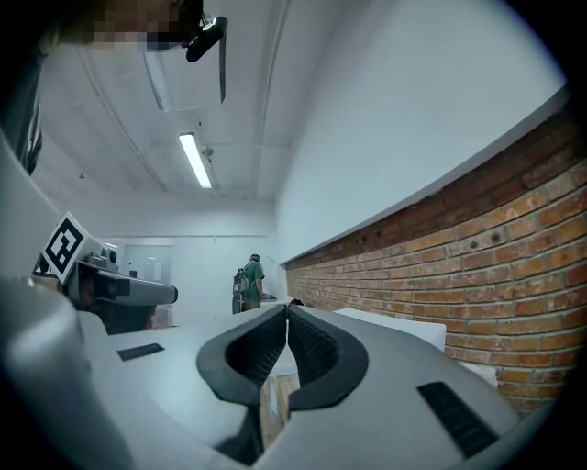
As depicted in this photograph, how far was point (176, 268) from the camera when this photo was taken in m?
2.497

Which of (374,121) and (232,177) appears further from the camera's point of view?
(232,177)

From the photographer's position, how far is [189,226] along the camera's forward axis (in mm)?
2770

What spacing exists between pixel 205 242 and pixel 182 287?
1.143 meters

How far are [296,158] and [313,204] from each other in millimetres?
832

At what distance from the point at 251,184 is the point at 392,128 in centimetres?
305.5

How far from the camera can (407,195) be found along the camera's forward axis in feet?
1.369

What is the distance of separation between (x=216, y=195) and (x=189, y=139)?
175.6 centimetres

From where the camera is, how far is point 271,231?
3229mm

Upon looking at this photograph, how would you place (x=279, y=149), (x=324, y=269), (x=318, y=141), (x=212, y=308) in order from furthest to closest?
(x=212, y=308) → (x=279, y=149) → (x=324, y=269) → (x=318, y=141)

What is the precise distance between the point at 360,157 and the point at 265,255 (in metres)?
2.757

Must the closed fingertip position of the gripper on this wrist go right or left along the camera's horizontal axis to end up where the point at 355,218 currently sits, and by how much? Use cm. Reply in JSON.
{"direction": "right", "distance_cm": 35.0}

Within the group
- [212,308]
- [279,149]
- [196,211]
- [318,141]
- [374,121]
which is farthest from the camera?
[196,211]

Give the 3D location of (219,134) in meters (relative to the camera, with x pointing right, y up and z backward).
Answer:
(-1.152, 1.603, -1.759)

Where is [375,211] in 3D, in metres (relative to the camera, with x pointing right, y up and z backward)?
(0.382, 0.110, -0.575)

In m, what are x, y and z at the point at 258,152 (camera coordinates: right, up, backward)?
(-0.614, 1.485, -2.234)

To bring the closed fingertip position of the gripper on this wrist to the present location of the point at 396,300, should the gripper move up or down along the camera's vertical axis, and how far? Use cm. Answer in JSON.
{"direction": "down", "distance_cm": 28.0}

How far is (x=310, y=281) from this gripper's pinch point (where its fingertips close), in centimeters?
165.8

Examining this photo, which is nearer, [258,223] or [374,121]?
[374,121]

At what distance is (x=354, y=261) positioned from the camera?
36.01 inches

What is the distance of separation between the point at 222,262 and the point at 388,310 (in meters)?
3.012

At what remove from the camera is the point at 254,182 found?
9.857 feet

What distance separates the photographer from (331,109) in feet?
2.686

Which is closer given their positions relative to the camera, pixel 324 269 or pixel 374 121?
pixel 374 121

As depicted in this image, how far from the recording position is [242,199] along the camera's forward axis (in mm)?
3234

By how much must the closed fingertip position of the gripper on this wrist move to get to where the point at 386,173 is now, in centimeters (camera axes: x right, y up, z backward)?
(41.0, 32.0, -38.9)

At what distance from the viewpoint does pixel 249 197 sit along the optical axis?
10.782 feet
